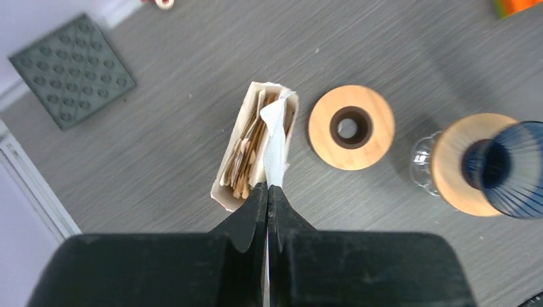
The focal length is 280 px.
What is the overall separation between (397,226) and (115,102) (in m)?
0.47

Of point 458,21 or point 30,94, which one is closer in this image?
point 458,21

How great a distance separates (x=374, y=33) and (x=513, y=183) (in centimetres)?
26.3

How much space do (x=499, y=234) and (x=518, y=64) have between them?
0.831 ft

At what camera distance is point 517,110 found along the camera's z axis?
15.90 inches

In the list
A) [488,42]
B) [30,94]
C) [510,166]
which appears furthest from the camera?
[30,94]

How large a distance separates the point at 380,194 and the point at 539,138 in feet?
0.63

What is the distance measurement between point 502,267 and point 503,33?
1.143 ft

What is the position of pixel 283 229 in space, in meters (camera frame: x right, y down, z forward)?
(0.004, 0.022, 0.084)

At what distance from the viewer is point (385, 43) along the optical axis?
40.7 centimetres

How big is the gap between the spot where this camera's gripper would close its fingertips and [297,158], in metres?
0.28

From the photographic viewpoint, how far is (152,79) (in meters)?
0.42

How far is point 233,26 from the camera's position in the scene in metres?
0.41

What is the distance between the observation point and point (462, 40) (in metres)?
0.40

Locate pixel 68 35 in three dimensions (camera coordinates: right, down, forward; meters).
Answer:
(-0.300, -0.178, 0.406)

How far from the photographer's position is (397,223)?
0.42 meters

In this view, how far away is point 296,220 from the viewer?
3.67 inches

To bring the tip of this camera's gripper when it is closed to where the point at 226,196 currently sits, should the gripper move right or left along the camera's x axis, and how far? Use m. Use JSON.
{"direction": "left", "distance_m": 0.048}

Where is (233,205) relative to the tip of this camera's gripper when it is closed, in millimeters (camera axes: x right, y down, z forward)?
(-40, 39, 163)

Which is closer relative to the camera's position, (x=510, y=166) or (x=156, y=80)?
(x=510, y=166)

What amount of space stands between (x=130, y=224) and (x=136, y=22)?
315 millimetres

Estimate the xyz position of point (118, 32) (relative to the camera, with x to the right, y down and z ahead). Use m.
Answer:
(-0.236, -0.189, 0.423)

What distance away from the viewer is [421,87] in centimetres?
40.8

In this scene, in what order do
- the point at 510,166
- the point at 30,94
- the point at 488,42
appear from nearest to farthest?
1. the point at 510,166
2. the point at 488,42
3. the point at 30,94

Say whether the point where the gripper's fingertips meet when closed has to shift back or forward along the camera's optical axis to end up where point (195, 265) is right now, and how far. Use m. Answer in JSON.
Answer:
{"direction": "back", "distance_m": 0.117}

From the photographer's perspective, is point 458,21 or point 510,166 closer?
point 510,166

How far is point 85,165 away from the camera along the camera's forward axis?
43.6 centimetres
